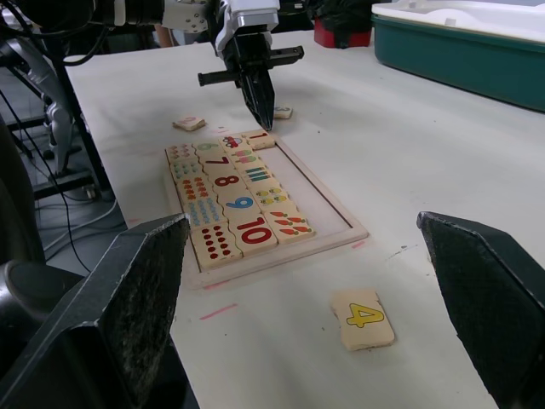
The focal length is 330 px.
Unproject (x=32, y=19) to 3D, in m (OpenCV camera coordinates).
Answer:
(-0.237, -0.181, 0.323)

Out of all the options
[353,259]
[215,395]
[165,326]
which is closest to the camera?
[165,326]

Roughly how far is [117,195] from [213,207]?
0.094 meters

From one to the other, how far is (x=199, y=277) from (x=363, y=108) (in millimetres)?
330

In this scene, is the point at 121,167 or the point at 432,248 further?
the point at 121,167

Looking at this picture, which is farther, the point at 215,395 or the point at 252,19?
the point at 252,19

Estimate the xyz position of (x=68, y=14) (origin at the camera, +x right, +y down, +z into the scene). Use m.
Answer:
(-0.204, -0.187, 0.326)

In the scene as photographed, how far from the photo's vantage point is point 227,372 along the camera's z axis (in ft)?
0.540

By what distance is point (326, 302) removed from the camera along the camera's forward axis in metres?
0.197

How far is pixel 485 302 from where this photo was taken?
0.071m

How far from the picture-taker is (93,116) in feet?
1.448

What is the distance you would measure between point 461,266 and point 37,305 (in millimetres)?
349

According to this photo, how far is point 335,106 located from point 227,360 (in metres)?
0.366

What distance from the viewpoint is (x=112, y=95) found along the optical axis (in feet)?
1.650

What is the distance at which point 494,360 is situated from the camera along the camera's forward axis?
2.74 inches

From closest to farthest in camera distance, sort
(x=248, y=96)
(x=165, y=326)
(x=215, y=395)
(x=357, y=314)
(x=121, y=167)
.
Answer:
(x=165, y=326) < (x=215, y=395) < (x=357, y=314) < (x=121, y=167) < (x=248, y=96)

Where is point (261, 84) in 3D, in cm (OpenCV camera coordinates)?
(-1.2, -13.4, 37.7)

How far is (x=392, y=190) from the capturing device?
28.8 centimetres

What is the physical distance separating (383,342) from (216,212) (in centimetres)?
14.9

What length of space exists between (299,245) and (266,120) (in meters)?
0.194

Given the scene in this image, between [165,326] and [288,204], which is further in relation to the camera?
[288,204]

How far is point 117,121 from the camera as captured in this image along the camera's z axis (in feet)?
1.385

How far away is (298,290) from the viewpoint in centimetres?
20.5
